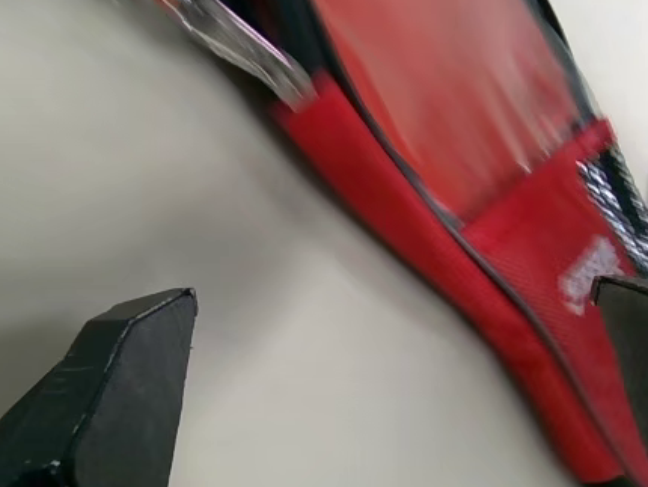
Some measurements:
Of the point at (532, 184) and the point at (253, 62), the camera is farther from the point at (532, 184).
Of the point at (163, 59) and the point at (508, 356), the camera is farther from the point at (508, 356).
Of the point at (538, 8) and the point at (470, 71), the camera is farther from the point at (538, 8).
